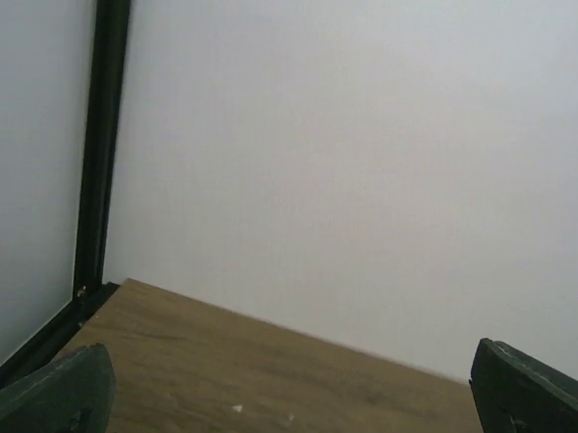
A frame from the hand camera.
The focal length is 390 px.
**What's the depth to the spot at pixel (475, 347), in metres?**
about 0.571 m

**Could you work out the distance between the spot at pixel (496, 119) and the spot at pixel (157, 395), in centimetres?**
about 49.7 cm

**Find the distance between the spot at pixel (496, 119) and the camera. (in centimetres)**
about 45.5 cm

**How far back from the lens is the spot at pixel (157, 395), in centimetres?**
about 41.9 cm

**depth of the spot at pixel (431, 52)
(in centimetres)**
about 43.7 cm

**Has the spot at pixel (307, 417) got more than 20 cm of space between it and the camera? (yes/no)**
yes

